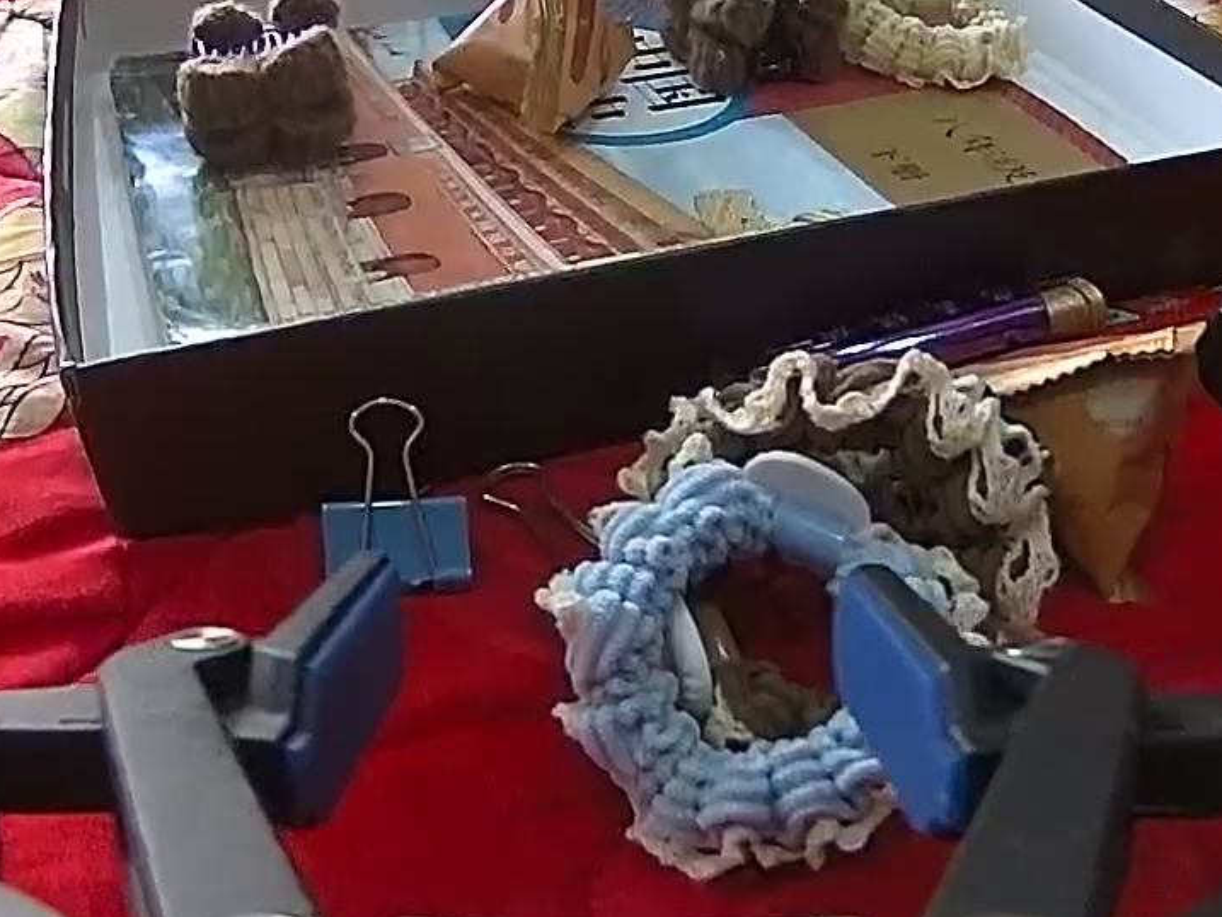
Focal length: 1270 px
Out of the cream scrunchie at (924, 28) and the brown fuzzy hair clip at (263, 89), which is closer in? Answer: the brown fuzzy hair clip
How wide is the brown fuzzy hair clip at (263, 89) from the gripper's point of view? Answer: 0.043 m
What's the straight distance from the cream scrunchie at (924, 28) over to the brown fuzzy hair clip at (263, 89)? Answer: 0.197 m
